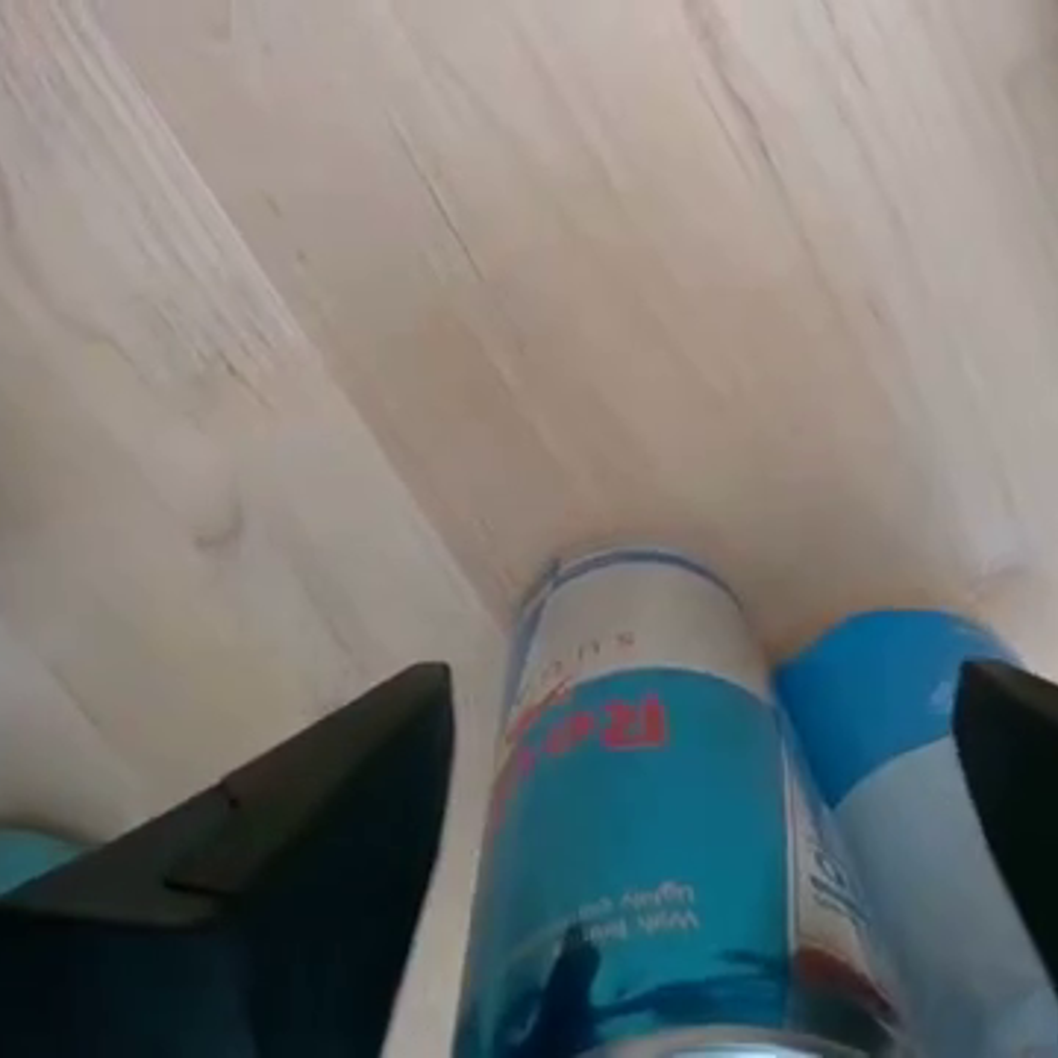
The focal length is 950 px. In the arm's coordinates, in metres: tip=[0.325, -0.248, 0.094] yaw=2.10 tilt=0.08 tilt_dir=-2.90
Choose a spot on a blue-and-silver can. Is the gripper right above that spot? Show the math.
Blue-and-silver can: pixel (642, 794)
Spot straight below the gripper: (655, 498)
Gap right in the image ≈ -0.007 m
Gap up in the image ≈ -0.012 m
Image right, in the arm's axes = (cos(yaw), sin(yaw)) = (cos(2.10), sin(2.10)) = (-0.505, 0.863)
Image up, in the arm's axes = (-sin(yaw), cos(yaw)) = (-0.863, -0.505)
Move = gap right × image right + gap up × image up = -0.007 × (-0.505, 0.863) + (-0.012) × (-0.863, -0.505) = (0.014, 0.000) m
Target = tip + move = (0.325, -0.248) + (0.014, 0.000) = (0.339, -0.248) m
Distance to move = √(0.014² + 0.000²) = 0.014 m
Lined up (within 0.02 m)? 0.014 < 0.02, so yes
